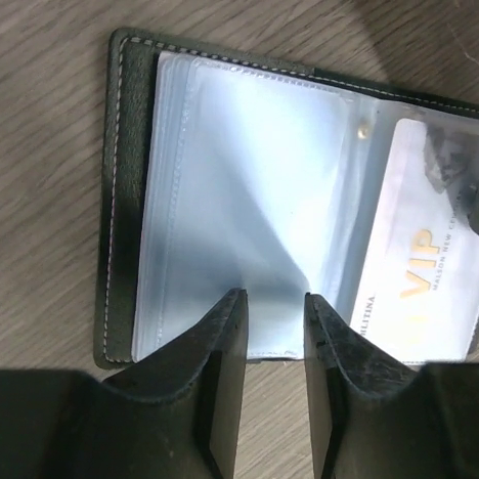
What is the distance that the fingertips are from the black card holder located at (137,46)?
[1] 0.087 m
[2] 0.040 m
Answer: 1
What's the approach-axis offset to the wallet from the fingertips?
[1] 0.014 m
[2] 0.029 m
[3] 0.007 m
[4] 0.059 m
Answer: 2
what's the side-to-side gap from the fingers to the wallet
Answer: Right by 0.007 m.
